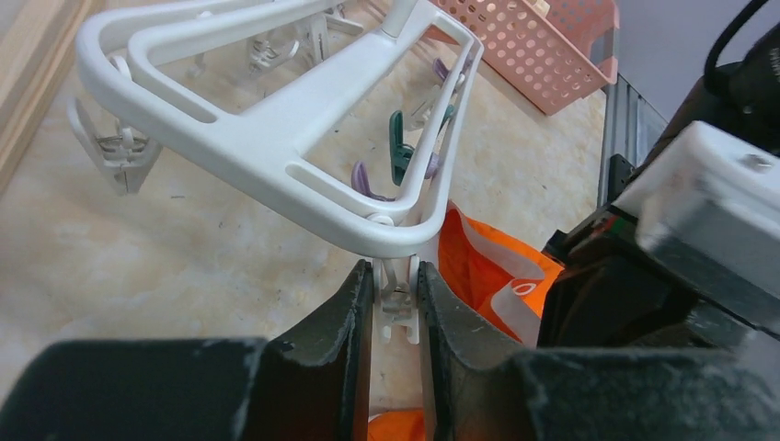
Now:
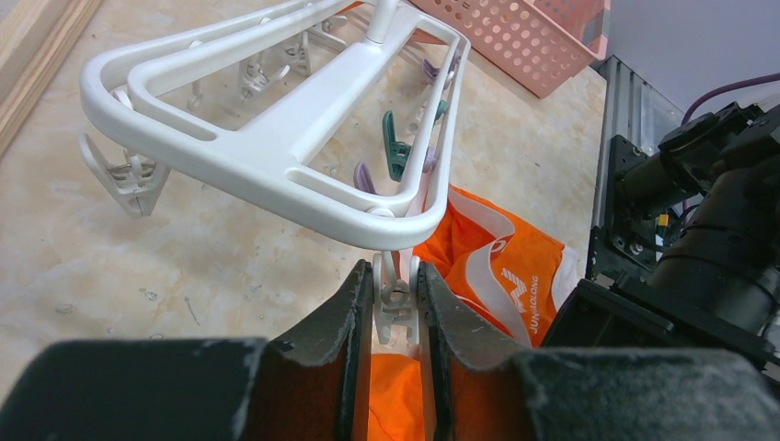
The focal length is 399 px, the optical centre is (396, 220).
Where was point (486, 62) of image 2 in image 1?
[497, 77]
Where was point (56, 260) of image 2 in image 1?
[67, 318]
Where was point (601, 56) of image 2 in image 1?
[612, 80]
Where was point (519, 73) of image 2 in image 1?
[529, 89]
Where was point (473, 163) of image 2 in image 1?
[485, 187]
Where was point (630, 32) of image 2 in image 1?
[631, 46]
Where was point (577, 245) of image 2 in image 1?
hidden
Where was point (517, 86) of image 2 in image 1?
[525, 102]
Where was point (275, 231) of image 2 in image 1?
[296, 271]
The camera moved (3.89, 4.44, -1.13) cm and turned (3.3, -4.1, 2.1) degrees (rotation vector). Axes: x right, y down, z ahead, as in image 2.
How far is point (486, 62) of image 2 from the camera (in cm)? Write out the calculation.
In image 1: (497, 77)
Lens distortion: small
Corrected for the turn = (497, 77) rotated by (-3.3, 4.1, -2.1) degrees = (521, 96)
Parallax in x = 521 - 486 = 35 px
Pixels from centre = 521 - 396 = 125 px
Depth = (focal length * move right - pixels from centre * move ahead) / parallax = (399 * 3.89 - 125 * (-1.13)) / 35 = (1552.11 - (-141.25)) / 35 = 1693.36 / 35 = 48.4 cm
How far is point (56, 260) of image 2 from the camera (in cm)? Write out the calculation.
In image 1: (67, 318)
Lens distortion: small
Corrected for the turn = (67, 318) rotated by (-3.3, 4.1, -2.1) degrees = (112, 348)
Parallax in y = 348 - 260 = 88 px
Pixels from centre = 348 - 220 = 128 px
Depth = (focal length * move down - pixels from centre * move ahead) / parallax = (399 * 4.44 - 128 * (-1.13)) / 88 = (1771.56 - (-144.64)) / 88 = 1916.2 / 88 = 21.8 cm
